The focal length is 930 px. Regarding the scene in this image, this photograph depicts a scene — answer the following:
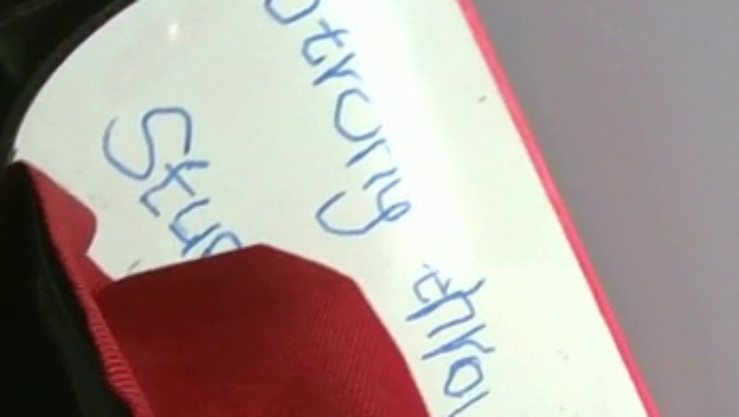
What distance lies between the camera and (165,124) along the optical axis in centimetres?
50.0

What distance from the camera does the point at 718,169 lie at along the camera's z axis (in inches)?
22.07

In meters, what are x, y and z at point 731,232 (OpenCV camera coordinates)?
(0.220, 0.016, 0.567)

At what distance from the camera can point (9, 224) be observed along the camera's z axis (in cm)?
23.0

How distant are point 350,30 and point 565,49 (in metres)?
0.143

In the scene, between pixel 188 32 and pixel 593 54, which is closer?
pixel 188 32

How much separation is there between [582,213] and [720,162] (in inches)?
3.58

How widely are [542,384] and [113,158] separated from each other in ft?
0.961

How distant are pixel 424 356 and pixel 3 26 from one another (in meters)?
0.401

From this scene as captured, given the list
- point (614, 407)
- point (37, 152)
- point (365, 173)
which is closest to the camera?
point (37, 152)

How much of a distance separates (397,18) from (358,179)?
0.298ft

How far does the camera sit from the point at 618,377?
23.29 inches

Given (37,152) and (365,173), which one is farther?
(365,173)

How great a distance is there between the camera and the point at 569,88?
0.586m

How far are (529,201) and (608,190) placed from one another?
65 mm

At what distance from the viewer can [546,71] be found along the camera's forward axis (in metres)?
0.590

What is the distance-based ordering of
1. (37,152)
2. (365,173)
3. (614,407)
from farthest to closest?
(614,407), (365,173), (37,152)

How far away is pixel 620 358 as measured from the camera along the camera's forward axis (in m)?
0.590

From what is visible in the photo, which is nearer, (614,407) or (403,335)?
(403,335)

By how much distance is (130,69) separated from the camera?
49.3 cm

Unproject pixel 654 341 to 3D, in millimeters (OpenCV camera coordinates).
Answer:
(190, 89, 611)

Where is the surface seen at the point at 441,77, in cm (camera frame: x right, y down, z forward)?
(4.1, -7.2, 53.8)

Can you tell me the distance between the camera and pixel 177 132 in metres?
0.503
